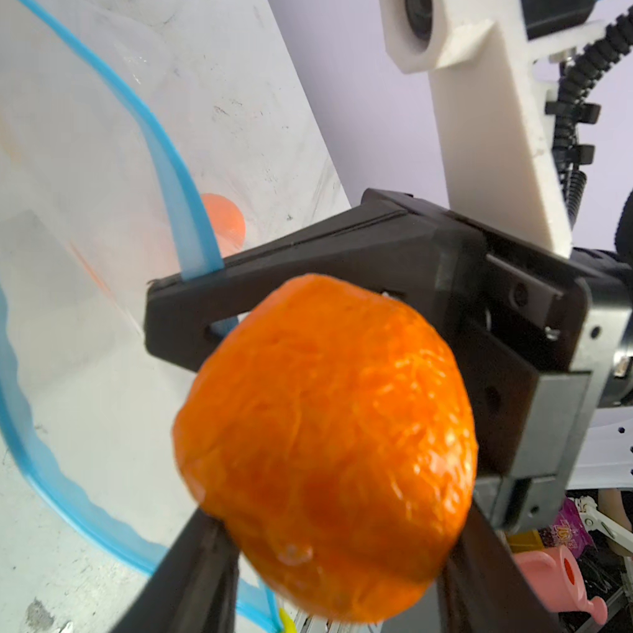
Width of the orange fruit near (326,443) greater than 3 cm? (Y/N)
Y

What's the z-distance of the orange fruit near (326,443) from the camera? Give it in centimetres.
6.3 cm

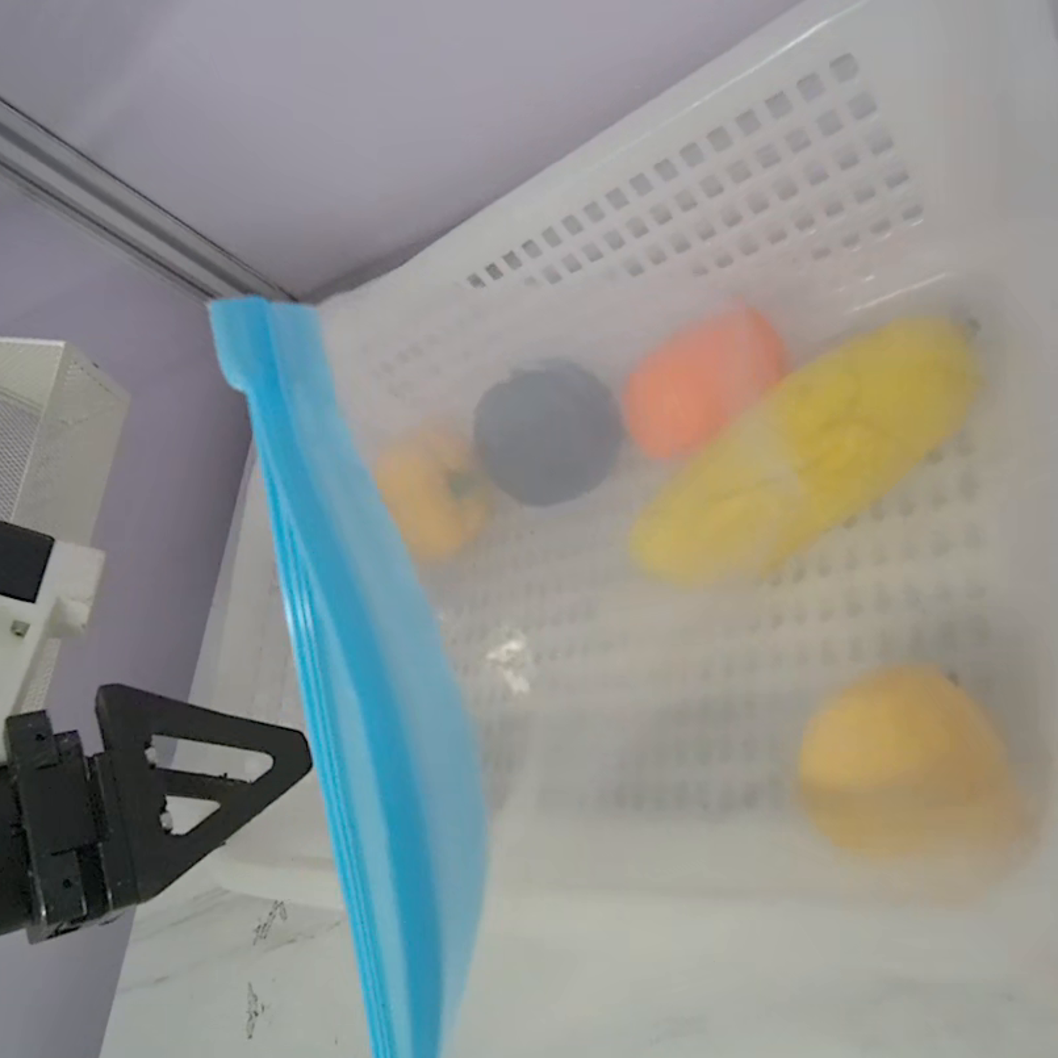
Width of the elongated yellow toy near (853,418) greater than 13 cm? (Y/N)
N

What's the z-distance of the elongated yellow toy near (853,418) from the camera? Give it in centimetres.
31.8 cm

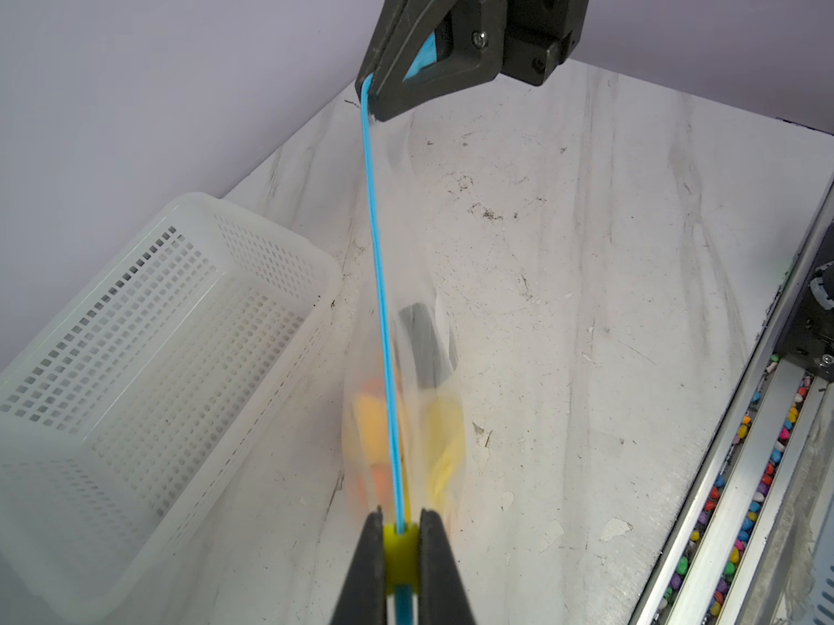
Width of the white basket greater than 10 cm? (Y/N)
Y

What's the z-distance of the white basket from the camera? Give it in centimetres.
44.0 cm

